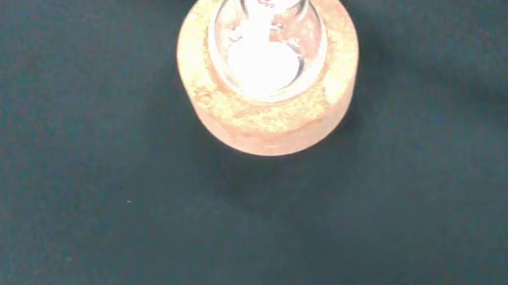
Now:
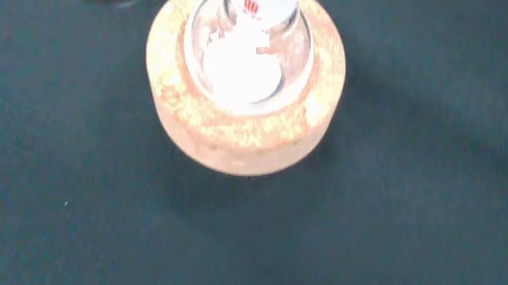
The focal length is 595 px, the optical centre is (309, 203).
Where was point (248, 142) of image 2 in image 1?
[276, 126]
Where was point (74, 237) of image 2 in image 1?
[139, 229]
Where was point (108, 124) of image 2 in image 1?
[155, 126]
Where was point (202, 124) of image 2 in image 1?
[233, 116]
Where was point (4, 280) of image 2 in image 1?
[86, 272]
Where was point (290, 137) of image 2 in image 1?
[313, 116]
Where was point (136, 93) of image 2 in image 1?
[174, 95]
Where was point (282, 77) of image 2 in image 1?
[301, 62]
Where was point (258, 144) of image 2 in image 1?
[285, 127]
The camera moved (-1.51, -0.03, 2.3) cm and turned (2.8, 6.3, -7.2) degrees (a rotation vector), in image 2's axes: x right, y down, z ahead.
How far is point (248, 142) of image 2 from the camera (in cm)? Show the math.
Same point in image 1: (276, 126)
Lens distortion: small
Corrected for the turn = (276, 126) rotated by (-2.8, -6.3, 7.2) degrees = (218, 147)
Disparity in x = 218 − 248 = -30 px
Pixels from centre = 218 − 309 = -91 px
Depth = (focal length × move right − pixels from centre × move ahead) / disparity = (595 × (-1.51) − (-91) × 2.3) / (-30) = (-898.45 − (-209.3)) / (-30) = -689.15 / (-30) = 23.0 cm
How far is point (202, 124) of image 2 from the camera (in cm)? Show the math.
Same point in image 1: (233, 116)
Lens distortion: small
Corrected for the turn = (233, 116) rotated by (-2.8, -6.3, 7.2) degrees = (176, 131)
Disparity in x = 176 − 202 = -26 px
Pixels from centre = 176 − 309 = -133 px
Depth = (focal length × move right − pixels from centre × move ahead) / disparity = (595 × (-1.51) − (-133) × 2.3) / (-26) = (-898.45 − (-305.9)) / (-26) = -592.55 / (-26) = 22.8 cm
